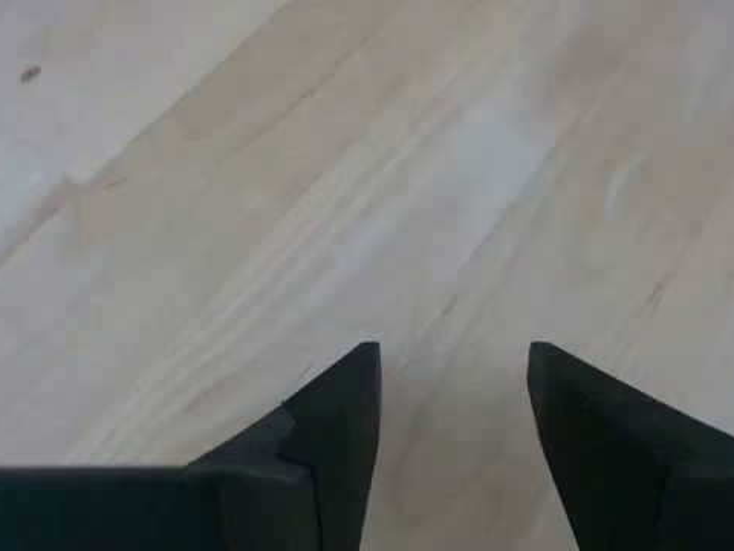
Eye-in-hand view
Please identify which of the point at (147, 322) and the point at (196, 42) is nearest the camera. Answer in a sentence.

Pretty sure it's the point at (147, 322).

Could you work out the distance between the point at (513, 80) and the point at (54, 216) (centimeters)? Tell me briefly.

Just about 13cm.

Which is further into the scene, the point at (439, 417) or the point at (127, 470)? Answer in a sentence.

The point at (439, 417) is the more distant one.

In three-dimensional space, how far apart are the point at (147, 322) and the point at (138, 283) (centimeters)? Tell me briefly.

Just about 1cm.

Report the depth value at the point at (54, 216). Use centimeters. Answer in a sentence.

That's 13cm.

Give me the range from the camera to the point at (513, 80). Use centimeters. Tell me briefly.

About 15cm.

What is the depth value of the point at (138, 283) (centimeters)? Answer in a sentence.

The camera is 13cm from the point at (138, 283).

